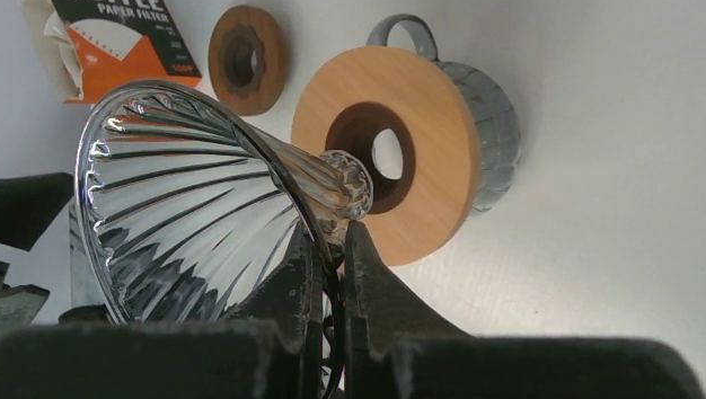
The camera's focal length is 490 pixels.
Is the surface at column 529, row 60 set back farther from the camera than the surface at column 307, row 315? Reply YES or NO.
YES
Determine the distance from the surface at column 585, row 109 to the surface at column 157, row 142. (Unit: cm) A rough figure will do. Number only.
25
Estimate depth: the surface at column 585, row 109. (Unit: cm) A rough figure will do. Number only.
29
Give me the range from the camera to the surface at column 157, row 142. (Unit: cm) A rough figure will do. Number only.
16
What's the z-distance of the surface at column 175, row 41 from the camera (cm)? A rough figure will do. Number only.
52
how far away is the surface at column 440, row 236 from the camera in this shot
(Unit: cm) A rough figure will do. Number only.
24
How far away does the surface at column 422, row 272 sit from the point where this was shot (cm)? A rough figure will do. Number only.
39
